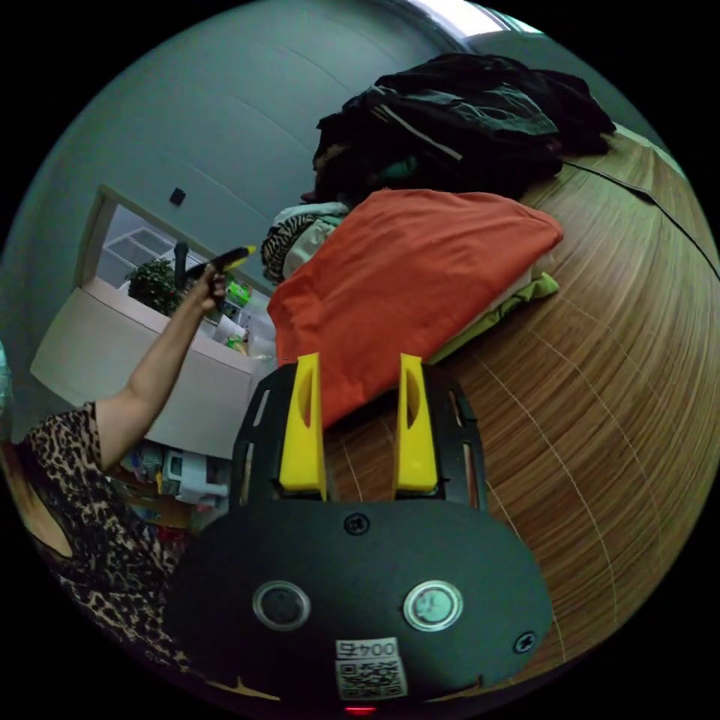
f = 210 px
Along the camera's viewing axis, pixel column 386, row 213 is 37.0 cm out.
The straight-line distance between pixel column 386, row 213 and pixel column 421, row 300 is 25.1 cm.
Compared with pixel column 451, row 523, pixel column 421, row 300 is farther from the lens by 22.8 cm.
Looking through the camera, pixel column 511, row 439 is about 16.3 cm away.
